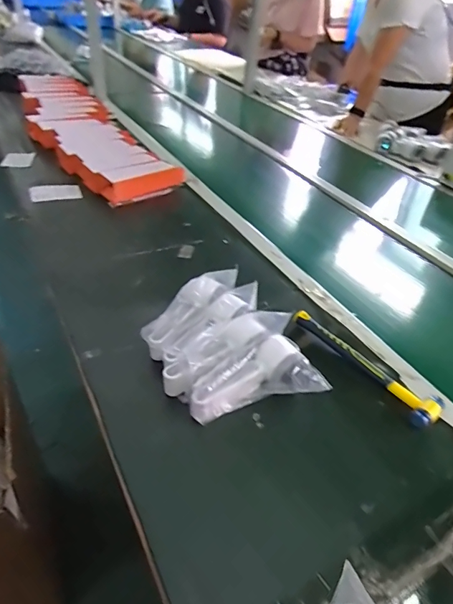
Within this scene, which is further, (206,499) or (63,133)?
(63,133)

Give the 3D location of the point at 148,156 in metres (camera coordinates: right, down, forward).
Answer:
(-0.209, -0.388, 1.077)

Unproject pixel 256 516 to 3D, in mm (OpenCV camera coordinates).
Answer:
(38, 265, 503)

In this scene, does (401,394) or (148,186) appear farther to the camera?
(148,186)

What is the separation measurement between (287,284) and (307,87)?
1480 mm

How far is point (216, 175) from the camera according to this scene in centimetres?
224.5

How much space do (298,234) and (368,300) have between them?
54.7 centimetres

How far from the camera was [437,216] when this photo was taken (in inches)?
49.97

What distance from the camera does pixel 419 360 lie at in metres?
2.043

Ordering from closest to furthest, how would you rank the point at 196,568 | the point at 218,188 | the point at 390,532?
the point at 390,532 < the point at 196,568 < the point at 218,188

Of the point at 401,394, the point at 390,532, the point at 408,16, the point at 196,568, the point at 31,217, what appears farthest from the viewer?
the point at 408,16

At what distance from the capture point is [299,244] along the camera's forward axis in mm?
2319

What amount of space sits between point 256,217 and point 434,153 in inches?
51.40

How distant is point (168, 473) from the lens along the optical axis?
1.704 ft

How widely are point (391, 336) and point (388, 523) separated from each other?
194.0 centimetres

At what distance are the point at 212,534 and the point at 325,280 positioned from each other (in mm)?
1942

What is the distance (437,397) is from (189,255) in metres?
0.504

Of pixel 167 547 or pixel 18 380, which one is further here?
pixel 18 380

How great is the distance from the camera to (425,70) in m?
1.548

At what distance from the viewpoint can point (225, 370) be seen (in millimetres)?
519

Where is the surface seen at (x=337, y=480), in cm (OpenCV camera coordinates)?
(13.5, 21.8, 49.4)

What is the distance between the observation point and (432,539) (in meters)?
0.424

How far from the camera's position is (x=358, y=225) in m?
2.135
